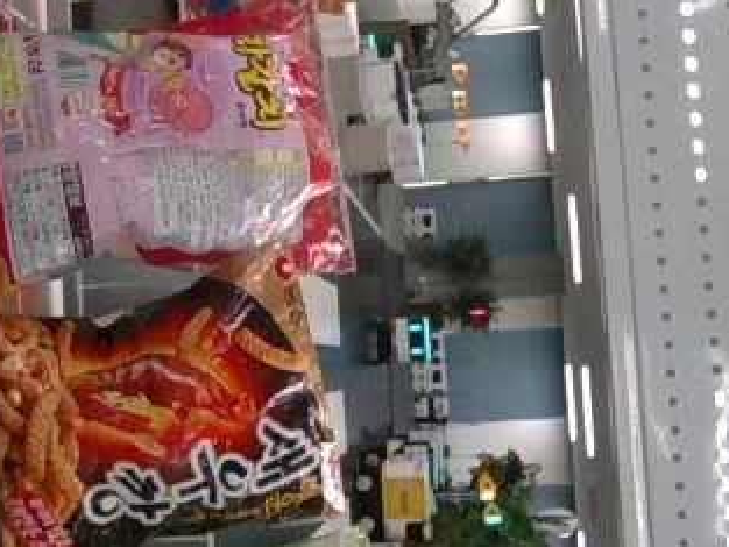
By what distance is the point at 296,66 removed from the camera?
54.1 cm

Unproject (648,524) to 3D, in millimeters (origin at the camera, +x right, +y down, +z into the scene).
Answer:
(161, 144, 527)

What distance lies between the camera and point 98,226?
0.470 metres

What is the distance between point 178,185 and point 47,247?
7.6cm

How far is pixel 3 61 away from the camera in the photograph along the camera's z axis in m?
0.463

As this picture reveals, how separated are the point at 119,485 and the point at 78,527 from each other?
0.030 metres

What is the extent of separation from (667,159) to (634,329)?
3.94 inches

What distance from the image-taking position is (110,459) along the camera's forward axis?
470 millimetres

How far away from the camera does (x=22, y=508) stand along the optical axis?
46.2cm

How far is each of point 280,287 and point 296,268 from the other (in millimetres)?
29

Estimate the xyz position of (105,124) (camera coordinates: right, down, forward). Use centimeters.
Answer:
(-13.5, -7.8, 47.4)

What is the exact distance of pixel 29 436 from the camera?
1.527 ft

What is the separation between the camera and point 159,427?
1.567ft

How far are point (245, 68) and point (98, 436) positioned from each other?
0.716ft

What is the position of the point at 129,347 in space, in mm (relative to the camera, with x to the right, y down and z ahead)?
(-126, 40, 486)

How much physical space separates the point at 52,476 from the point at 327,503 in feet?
0.502

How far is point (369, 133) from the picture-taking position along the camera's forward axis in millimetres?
7883

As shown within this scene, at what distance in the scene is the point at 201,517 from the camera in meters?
0.485
